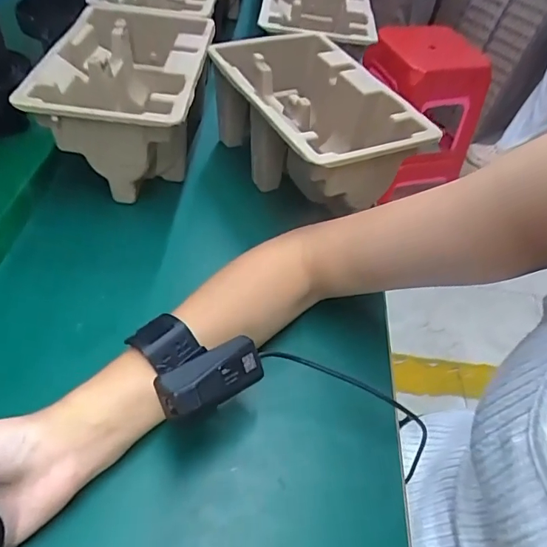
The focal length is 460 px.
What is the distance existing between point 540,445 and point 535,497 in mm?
27

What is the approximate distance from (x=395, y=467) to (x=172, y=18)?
503 millimetres

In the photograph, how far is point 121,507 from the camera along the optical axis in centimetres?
28.9

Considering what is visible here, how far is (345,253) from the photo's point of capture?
0.363m

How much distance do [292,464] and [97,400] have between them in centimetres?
14.3

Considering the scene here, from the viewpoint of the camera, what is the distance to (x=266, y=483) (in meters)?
0.322

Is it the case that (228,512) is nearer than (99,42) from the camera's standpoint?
Yes

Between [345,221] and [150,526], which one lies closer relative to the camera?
[150,526]

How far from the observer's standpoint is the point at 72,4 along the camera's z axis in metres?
0.570

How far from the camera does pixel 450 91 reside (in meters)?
1.246

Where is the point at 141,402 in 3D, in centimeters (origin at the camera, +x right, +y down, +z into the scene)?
(-8.5, 8.3, 29.9)

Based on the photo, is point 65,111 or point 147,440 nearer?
point 147,440

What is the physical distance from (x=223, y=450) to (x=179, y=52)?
382 millimetres

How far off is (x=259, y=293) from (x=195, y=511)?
0.156 meters

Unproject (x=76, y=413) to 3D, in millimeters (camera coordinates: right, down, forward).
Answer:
(-119, 84, 280)

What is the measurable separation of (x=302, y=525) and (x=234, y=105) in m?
0.386

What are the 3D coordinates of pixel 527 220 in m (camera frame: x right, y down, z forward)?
(0.165, -0.034, 0.301)

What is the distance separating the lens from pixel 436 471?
0.395 meters

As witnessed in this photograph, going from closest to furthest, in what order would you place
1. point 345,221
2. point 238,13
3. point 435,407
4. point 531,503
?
point 531,503 → point 345,221 → point 238,13 → point 435,407

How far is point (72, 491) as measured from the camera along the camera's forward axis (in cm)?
27.8

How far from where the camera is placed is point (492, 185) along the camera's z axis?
0.293m

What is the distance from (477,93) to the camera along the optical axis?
4.220 ft

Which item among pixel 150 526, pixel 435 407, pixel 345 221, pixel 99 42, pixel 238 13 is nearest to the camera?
pixel 150 526
